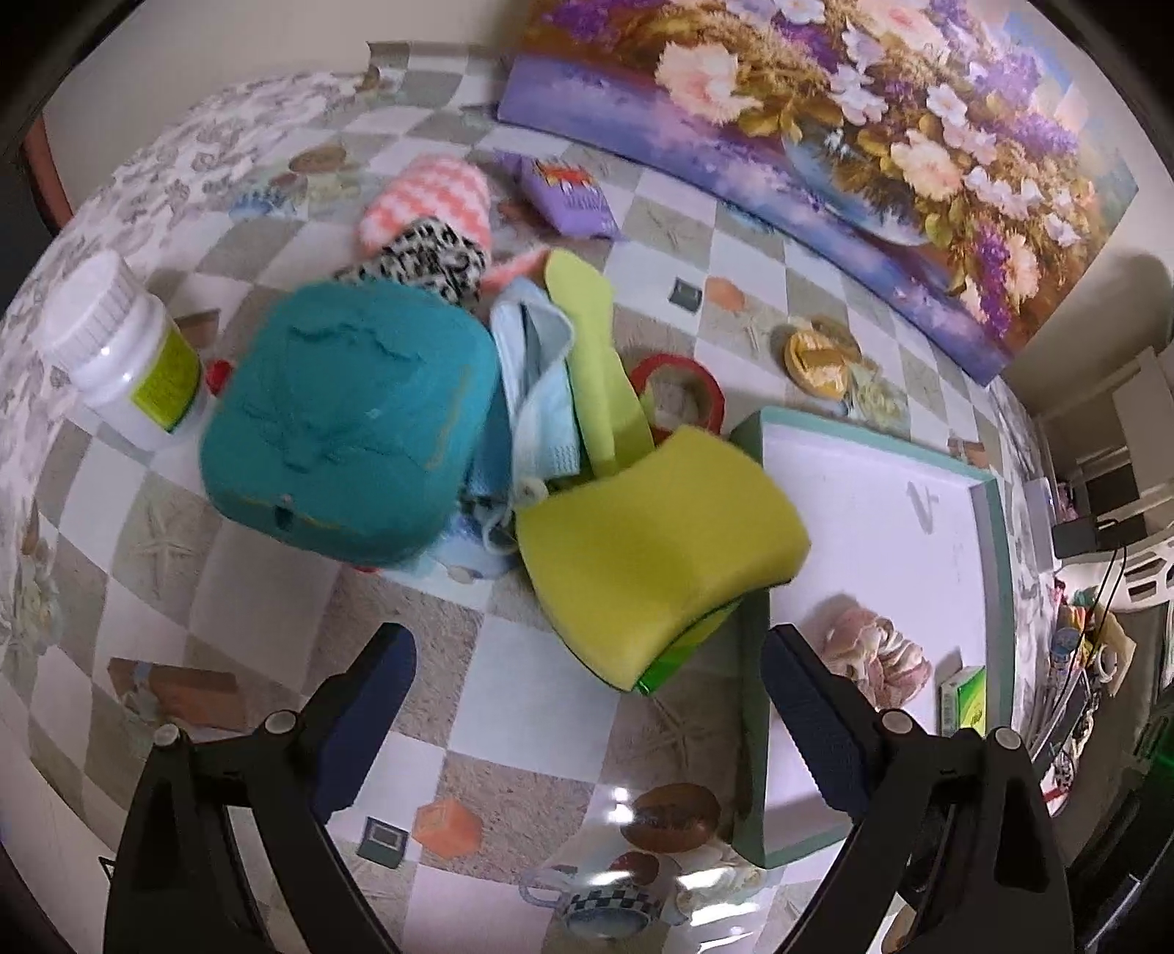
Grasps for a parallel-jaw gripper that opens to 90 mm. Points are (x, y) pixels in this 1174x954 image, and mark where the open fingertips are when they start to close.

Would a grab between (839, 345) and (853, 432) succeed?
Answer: No

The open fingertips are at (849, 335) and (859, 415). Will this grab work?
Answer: No

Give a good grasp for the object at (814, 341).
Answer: [[777, 327], [845, 415]]

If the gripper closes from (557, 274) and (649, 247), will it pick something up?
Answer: No

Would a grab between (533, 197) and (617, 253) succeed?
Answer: No

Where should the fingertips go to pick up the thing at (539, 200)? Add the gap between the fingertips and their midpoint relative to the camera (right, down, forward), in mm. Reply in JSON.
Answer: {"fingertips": [[525, 236], [616, 214]], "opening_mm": 72, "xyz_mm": [-7, -176, 243]}

